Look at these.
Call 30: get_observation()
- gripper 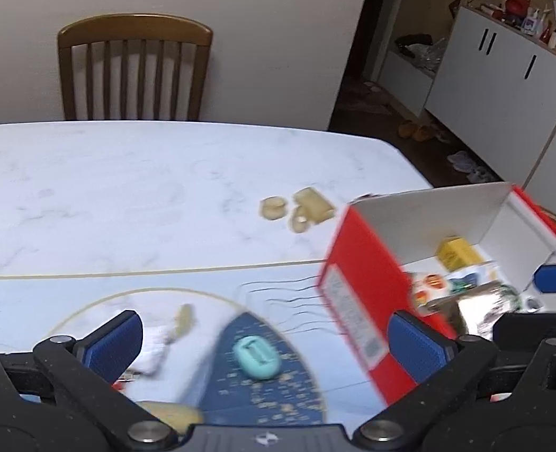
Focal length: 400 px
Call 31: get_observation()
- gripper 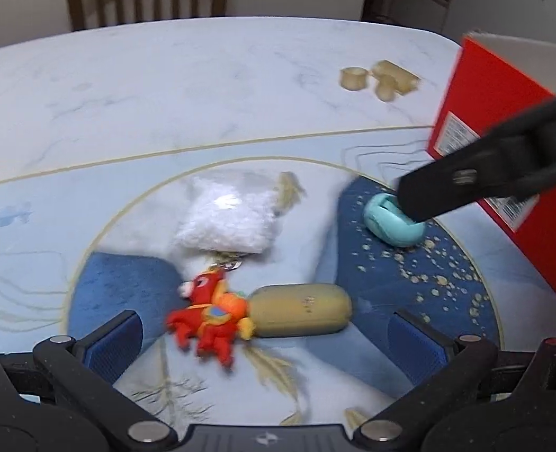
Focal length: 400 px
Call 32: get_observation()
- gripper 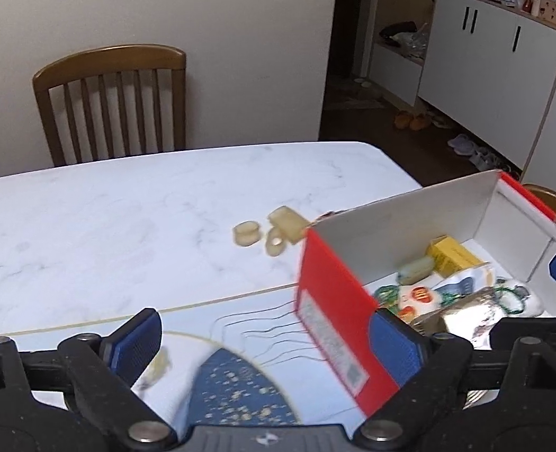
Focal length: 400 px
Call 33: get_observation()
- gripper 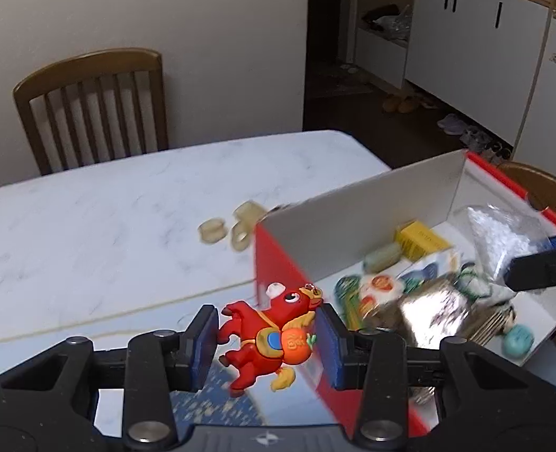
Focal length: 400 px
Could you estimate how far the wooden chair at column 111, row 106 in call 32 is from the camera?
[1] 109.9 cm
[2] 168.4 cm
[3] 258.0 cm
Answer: 1
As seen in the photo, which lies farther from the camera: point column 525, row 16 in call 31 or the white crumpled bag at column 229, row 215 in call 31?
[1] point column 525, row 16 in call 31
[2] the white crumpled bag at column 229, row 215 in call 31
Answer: 1
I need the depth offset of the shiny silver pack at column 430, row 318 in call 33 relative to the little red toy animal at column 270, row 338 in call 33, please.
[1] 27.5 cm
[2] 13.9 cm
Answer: 2
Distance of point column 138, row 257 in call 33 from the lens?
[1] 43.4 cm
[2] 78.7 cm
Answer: 1
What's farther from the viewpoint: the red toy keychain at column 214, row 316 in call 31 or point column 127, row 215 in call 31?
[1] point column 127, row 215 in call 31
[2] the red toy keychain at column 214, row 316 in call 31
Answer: 1
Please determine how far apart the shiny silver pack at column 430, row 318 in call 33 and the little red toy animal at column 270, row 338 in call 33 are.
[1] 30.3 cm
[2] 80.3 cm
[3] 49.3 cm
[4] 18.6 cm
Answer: 4
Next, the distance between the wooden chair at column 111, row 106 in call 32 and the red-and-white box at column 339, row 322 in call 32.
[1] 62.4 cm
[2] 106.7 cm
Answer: 2
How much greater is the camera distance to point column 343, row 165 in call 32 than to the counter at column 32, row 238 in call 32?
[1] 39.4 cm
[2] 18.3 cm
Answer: 2
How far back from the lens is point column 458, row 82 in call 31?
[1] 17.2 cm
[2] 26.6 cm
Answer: 2
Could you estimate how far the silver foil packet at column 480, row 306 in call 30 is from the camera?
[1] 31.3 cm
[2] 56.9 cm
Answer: 1
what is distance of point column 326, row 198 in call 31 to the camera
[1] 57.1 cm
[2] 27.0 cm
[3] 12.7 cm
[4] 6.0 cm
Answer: 2
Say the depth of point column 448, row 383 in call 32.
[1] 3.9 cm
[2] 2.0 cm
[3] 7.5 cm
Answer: 3
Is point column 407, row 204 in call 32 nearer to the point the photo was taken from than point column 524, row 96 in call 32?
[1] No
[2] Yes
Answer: 2
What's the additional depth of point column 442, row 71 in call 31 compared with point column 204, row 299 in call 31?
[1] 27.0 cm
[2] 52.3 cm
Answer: 1
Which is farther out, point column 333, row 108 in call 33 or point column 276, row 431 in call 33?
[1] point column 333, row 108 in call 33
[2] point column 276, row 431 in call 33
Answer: 1
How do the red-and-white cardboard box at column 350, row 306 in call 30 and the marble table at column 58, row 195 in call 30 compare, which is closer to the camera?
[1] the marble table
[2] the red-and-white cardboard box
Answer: 2
